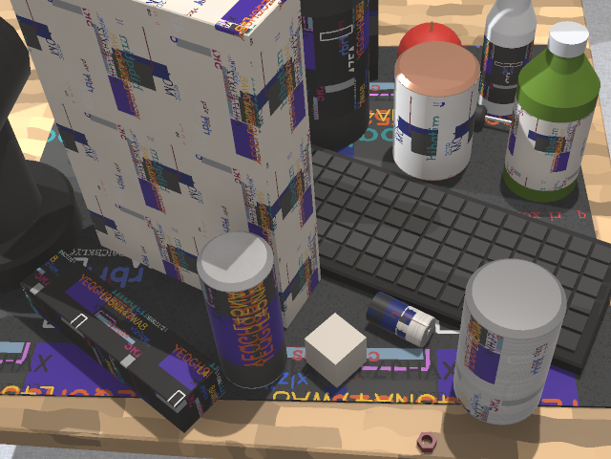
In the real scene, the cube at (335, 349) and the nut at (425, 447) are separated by 3.8 inches, point to point.
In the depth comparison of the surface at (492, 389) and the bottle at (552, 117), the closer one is the surface at (492, 389).
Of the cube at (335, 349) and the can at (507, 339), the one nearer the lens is the can.
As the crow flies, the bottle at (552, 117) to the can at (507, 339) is 9.2 inches.
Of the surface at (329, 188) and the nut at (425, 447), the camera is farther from the surface at (329, 188).
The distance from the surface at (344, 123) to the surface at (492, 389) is 12.6 inches.
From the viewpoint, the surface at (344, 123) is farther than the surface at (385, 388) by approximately 6.1 inches.
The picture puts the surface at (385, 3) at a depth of 39.4 inches.
